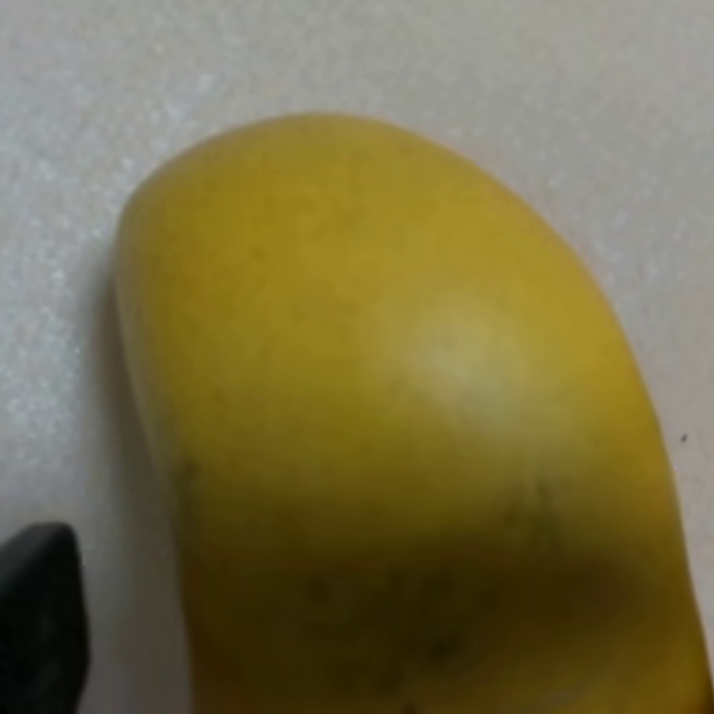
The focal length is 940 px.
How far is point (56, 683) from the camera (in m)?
0.11
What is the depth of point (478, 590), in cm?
8.8
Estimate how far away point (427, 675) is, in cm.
8.8
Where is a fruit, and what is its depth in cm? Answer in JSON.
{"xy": [397, 436], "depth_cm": 8.6}
